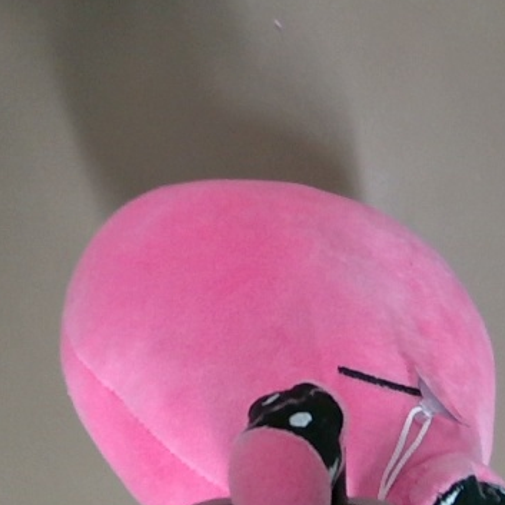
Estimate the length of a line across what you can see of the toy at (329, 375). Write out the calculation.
Physical size ≈ 14.3 cm
Opposite edges: (91, 433), (487, 337)
Size in pixels = √((487 - 91)² + (433 - 337)²) = 407 px
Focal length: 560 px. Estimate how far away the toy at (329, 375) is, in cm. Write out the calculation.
Depth = focal length × physical size / size in pixels = 560 × 14.3 / 407 = 19.7 cm
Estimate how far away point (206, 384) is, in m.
0.163
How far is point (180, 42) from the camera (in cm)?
37.9
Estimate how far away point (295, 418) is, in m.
0.131
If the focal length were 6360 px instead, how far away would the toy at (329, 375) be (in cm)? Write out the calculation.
Depth = focal length × physical size / size in pixels = 6360 × 14.3 / 407 = 223.5 cm
